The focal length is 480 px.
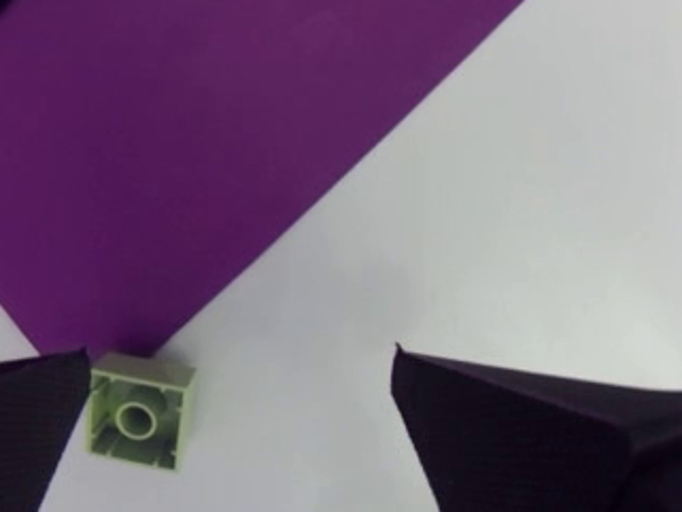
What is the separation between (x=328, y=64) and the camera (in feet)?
0.51

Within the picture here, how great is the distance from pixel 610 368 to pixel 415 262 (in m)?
0.10

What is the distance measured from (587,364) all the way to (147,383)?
0.16 metres

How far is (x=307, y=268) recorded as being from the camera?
16.0 cm

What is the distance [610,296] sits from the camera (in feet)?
0.57

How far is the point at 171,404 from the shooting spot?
14.7 cm

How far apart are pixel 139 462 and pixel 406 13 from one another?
0.584ft

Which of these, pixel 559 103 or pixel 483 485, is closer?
pixel 483 485

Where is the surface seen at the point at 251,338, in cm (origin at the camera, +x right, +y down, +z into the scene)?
(-3.0, 2.8, 15.9)

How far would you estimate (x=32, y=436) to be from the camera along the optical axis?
0.07 m

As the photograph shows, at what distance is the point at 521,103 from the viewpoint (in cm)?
16.5

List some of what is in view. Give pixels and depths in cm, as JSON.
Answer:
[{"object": "small green brick", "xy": [141, 415], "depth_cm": 14.3}, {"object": "flat purple mat", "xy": [215, 83], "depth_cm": 15.0}]

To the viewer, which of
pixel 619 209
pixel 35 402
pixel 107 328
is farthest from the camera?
pixel 619 209

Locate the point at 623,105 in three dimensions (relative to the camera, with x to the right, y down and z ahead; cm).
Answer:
(12.1, -5.9, 17.0)

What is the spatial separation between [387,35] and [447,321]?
4.00 inches

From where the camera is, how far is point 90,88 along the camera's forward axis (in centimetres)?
14.5

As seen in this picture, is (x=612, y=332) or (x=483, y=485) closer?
(x=483, y=485)

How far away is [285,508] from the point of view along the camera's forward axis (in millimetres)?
165
